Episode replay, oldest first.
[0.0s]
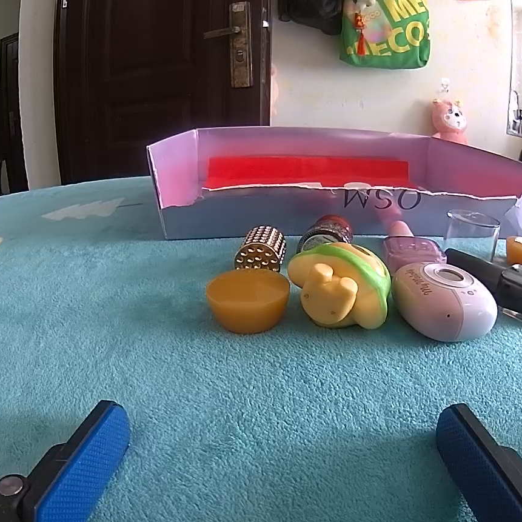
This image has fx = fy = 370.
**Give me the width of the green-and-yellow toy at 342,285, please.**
Around 4.1 cm across.

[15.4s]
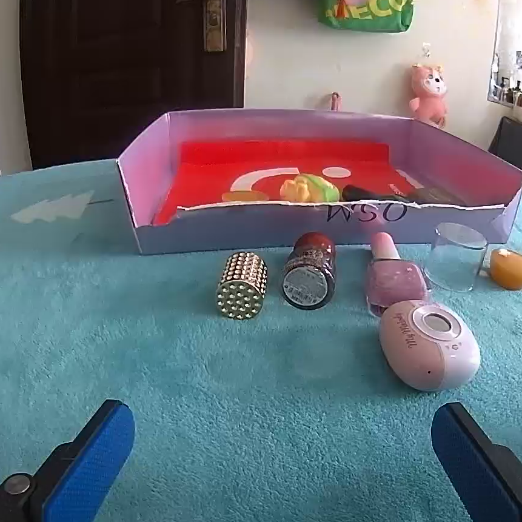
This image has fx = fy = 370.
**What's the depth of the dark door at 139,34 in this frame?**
80.4 cm.

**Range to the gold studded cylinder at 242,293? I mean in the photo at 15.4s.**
That's 18.8 cm.

